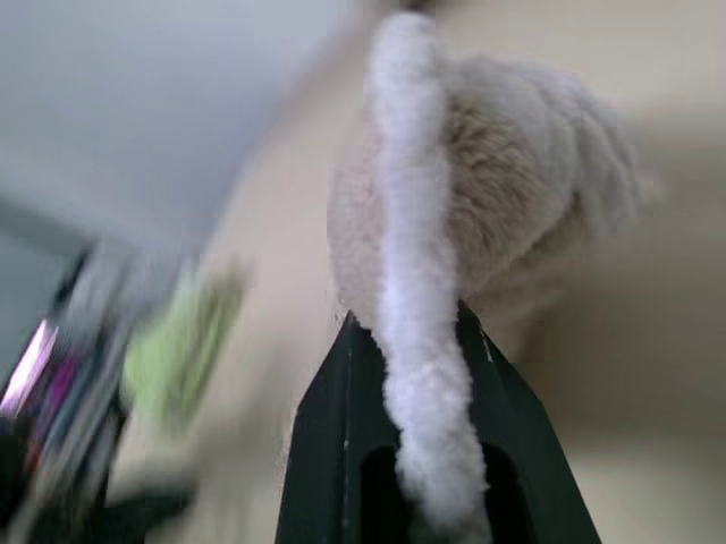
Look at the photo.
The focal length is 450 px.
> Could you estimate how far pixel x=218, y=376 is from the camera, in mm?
430 mm from the camera.
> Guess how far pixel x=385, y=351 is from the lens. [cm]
The depth is 6.4 cm.
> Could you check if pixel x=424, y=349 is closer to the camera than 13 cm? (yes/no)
yes
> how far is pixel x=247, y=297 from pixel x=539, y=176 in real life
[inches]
About 16.2 in apart.
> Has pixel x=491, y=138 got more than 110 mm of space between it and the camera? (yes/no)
no
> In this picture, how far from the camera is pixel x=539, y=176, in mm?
The depth is 75 mm.
